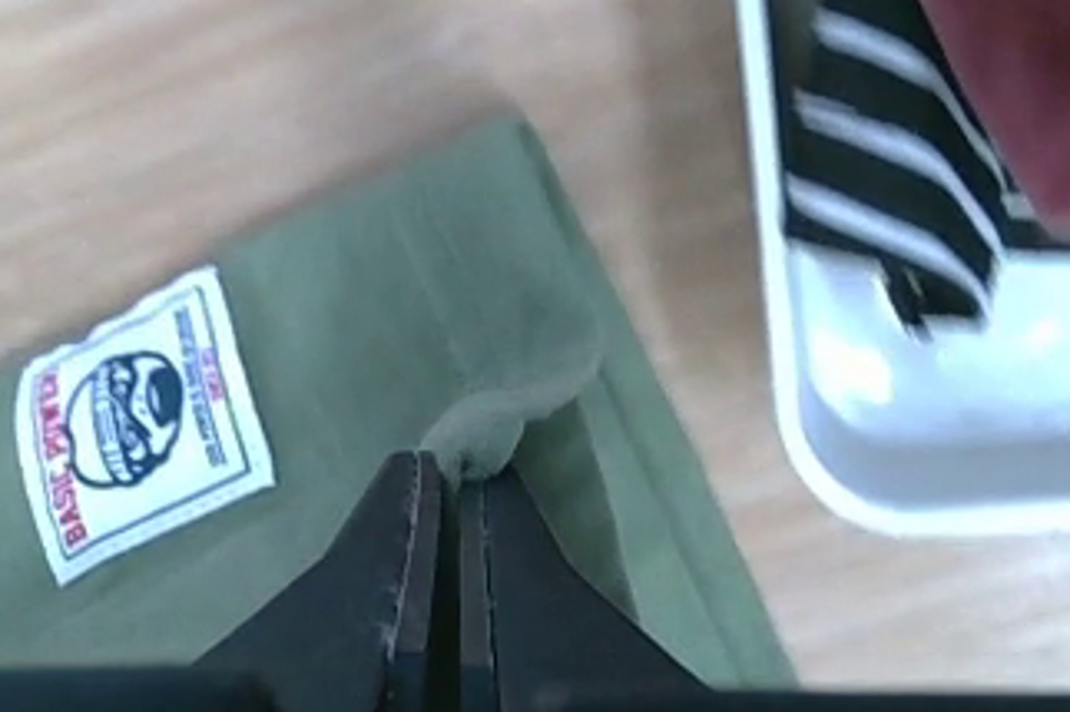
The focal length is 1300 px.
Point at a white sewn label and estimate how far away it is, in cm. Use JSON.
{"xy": [134, 418], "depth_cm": 21.9}
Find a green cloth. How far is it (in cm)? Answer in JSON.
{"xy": [438, 309], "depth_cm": 20.8}
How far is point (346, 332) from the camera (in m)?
0.212
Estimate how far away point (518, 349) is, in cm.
20.6
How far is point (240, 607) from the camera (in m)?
0.218
